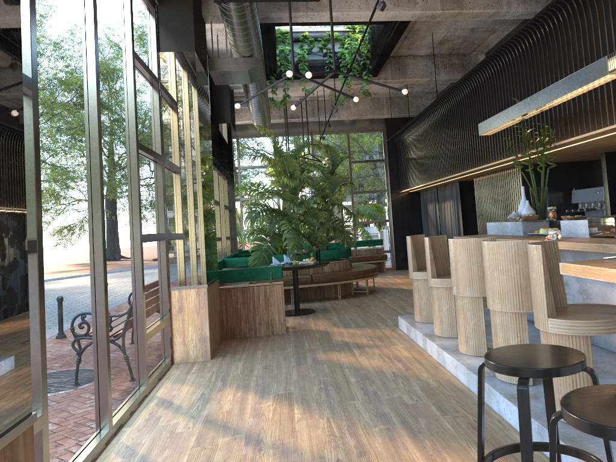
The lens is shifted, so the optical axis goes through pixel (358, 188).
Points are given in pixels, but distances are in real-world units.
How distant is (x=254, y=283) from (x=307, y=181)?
2305mm

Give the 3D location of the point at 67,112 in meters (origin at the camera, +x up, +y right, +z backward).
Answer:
(0.47, -1.79, -3.28)

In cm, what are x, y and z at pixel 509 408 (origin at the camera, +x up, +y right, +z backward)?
(-136, 93, -330)

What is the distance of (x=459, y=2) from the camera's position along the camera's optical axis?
23.0 ft

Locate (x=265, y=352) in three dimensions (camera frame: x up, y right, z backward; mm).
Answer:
(-1755, -993, -5697)

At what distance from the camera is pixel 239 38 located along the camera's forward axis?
20.0 ft

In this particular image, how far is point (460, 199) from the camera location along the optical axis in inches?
440

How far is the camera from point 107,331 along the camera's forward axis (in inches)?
142

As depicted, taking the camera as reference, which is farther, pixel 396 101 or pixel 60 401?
pixel 396 101

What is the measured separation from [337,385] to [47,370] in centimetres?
223

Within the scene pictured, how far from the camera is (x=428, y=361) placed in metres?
4.88

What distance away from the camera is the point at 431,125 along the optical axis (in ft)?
36.2

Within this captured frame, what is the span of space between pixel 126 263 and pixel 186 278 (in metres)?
1.33

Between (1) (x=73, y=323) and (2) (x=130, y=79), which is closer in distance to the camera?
(1) (x=73, y=323)

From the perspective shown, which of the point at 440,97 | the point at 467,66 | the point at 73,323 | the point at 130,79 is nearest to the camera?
the point at 73,323

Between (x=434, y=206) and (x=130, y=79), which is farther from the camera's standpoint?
(x=434, y=206)

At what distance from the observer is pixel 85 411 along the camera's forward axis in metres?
3.28

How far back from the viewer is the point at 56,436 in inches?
113

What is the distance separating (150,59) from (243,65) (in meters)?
1.40

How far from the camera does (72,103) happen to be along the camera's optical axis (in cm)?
337

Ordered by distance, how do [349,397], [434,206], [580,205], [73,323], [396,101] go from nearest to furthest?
[73,323] → [349,397] → [580,205] → [434,206] → [396,101]

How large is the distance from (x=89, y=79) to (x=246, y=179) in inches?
404

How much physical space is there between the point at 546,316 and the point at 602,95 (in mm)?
3089
